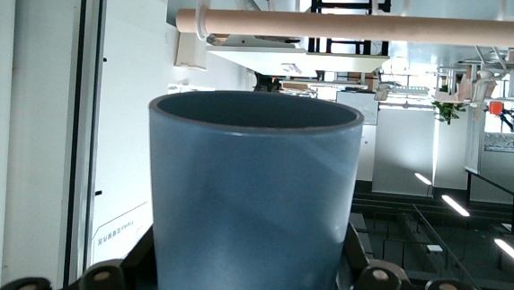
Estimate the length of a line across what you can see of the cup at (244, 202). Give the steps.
True size ≈ 6.2 cm
Opposite edges: (153, 202), (350, 202)
Apparent size = 350 − 153 = 197 px
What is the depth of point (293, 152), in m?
0.091
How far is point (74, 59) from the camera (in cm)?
60.9
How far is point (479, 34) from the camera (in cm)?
17.8
